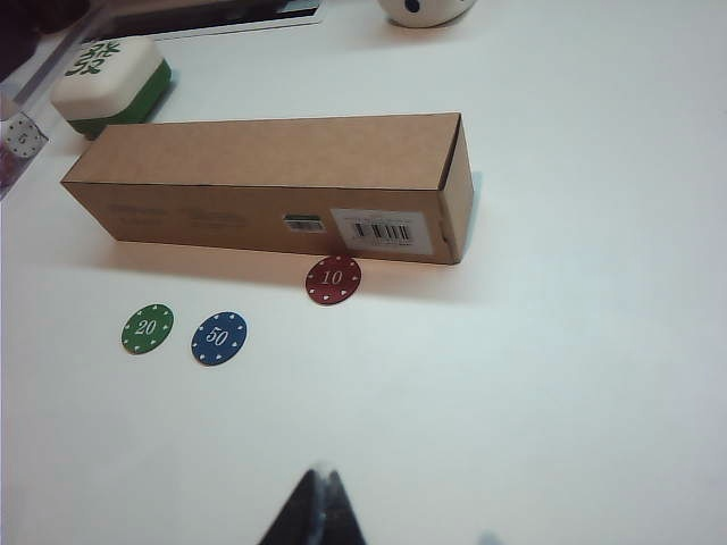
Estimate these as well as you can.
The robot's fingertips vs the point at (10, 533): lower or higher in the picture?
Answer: Higher
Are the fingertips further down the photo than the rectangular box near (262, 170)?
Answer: Yep
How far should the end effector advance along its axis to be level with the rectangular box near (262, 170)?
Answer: About 0.250 metres
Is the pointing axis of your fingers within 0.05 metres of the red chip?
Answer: Nope
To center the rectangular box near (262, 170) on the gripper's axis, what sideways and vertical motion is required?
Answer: 0.064 metres to the left, 0.036 metres down
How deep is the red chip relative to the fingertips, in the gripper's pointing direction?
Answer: About 0.229 metres
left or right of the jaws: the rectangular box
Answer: Left
